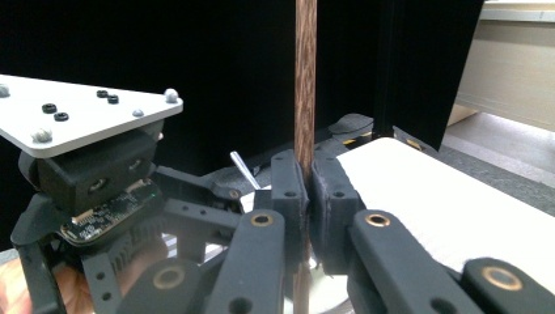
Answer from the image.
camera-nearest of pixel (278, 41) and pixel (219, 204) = pixel (219, 204)
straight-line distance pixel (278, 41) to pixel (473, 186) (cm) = 112
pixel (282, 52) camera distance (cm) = 139
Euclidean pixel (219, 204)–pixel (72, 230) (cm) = 7
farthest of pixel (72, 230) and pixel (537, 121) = pixel (537, 121)
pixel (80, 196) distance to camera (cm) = 13
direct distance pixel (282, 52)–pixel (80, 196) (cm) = 137
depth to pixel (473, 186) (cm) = 44
